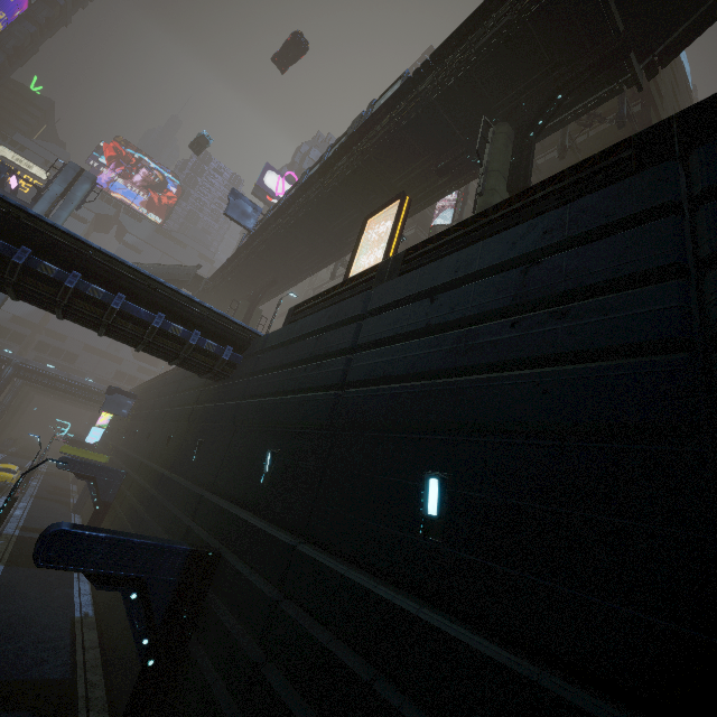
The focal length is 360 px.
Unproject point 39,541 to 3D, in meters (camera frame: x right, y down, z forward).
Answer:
(-6.06, 3.48, 6.82)

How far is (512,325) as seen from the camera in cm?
529

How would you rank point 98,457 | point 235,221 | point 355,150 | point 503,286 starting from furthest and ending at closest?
point 98,457, point 235,221, point 355,150, point 503,286

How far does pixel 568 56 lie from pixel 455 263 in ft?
39.7

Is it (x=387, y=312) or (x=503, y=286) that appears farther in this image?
(x=387, y=312)

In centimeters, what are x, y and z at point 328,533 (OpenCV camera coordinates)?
(-55, 323, 660)

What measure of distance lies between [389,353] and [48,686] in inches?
535

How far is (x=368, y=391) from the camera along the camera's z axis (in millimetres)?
7258

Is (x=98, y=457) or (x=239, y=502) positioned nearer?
(x=239, y=502)

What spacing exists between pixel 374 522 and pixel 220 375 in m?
10.9

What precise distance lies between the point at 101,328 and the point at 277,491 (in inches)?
364

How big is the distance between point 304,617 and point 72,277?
1207cm

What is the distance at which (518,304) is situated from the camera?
213 inches

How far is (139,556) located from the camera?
7.78m

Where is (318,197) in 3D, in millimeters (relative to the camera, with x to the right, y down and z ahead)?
(-2454, -9922, 22125)

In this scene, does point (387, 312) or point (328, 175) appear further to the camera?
point (328, 175)

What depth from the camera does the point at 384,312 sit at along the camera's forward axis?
27.6ft

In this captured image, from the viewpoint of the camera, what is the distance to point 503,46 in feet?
42.8

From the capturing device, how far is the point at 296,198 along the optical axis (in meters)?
23.8

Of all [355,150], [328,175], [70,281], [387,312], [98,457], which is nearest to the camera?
[387,312]

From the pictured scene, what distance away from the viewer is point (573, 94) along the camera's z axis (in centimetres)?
1382

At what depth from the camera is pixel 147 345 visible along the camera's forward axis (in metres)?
13.6

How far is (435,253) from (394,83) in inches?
615
